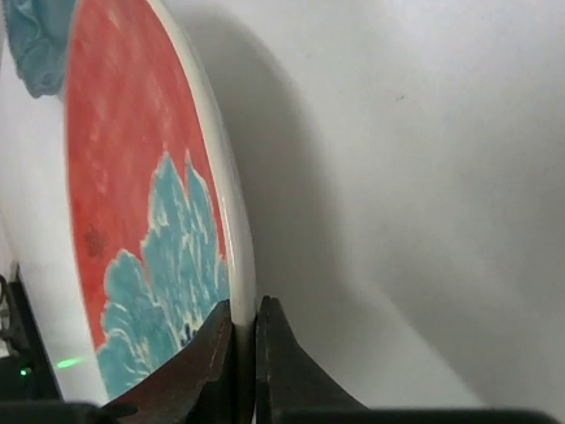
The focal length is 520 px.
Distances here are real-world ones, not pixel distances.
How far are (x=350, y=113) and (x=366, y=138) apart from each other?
11 millimetres

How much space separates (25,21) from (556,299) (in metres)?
0.392

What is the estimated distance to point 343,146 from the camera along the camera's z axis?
0.165 meters

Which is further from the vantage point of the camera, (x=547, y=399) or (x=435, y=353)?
(x=435, y=353)

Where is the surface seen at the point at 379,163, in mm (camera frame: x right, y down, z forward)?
(29, -14, 154)

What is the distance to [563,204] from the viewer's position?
11.5 centimetres

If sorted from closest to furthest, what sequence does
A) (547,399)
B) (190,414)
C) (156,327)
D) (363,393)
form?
1. (190,414)
2. (547,399)
3. (363,393)
4. (156,327)

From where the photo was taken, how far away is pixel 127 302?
0.241m

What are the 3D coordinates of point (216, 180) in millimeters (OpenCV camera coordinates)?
(-17, -8, 131)

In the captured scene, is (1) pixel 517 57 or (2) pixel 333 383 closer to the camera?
(2) pixel 333 383

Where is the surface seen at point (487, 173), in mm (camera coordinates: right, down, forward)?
(51, -9, 129)

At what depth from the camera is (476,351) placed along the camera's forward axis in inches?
5.17

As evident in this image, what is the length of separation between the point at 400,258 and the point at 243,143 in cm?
8.5

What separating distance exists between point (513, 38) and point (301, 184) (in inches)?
3.15

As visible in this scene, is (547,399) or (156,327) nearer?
(547,399)

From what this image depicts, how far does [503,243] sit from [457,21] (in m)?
0.057

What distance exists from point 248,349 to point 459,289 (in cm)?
6.0

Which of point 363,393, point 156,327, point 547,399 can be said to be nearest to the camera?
point 547,399

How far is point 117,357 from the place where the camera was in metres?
0.249

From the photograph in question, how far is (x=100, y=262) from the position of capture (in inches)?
10.20

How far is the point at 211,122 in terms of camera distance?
0.136m

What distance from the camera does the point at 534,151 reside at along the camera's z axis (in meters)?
0.120

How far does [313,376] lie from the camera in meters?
0.086
